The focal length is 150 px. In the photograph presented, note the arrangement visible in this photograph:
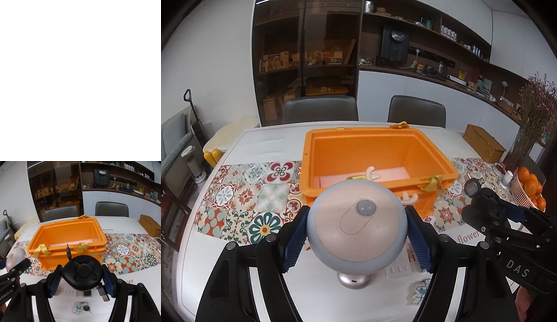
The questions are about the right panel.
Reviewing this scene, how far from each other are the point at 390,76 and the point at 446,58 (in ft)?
3.293

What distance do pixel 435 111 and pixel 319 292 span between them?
3.151ft

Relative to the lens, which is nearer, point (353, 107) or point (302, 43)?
point (353, 107)

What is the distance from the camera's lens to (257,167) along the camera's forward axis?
1.430 ft

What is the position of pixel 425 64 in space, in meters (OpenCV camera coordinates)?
(0.706, -1.073, 1.184)

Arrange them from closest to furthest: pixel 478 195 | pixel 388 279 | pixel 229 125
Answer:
pixel 478 195 → pixel 388 279 → pixel 229 125

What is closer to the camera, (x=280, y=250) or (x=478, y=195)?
(x=280, y=250)

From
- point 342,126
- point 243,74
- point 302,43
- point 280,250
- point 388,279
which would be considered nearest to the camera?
point 280,250

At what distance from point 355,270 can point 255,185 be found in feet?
1.390

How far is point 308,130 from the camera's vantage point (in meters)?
0.635

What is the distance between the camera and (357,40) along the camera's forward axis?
842mm

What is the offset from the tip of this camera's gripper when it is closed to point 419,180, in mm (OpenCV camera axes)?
(101, -15, 103)

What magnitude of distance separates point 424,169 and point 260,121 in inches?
52.39

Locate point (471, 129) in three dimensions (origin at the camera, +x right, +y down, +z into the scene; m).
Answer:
(0.640, -0.216, 0.655)

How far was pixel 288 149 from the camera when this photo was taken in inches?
20.45

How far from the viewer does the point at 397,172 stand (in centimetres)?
43.8

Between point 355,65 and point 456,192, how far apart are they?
1079 millimetres

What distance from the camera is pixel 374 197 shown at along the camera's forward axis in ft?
0.316

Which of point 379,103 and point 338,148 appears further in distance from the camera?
point 379,103

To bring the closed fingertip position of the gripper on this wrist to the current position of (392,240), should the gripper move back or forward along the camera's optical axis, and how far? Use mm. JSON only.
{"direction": "back", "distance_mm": 49}

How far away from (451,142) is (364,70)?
76.3 cm

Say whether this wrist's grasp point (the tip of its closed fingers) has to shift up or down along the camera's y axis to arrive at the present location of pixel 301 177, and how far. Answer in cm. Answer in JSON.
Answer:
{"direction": "up", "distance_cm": 2.1}

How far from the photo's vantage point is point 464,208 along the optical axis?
127 millimetres

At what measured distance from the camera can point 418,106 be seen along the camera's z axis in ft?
2.482

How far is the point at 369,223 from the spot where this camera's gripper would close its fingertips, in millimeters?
47

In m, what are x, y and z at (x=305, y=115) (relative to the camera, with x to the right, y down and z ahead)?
(-0.253, -0.260, 0.686)

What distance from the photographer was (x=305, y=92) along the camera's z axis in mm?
1115
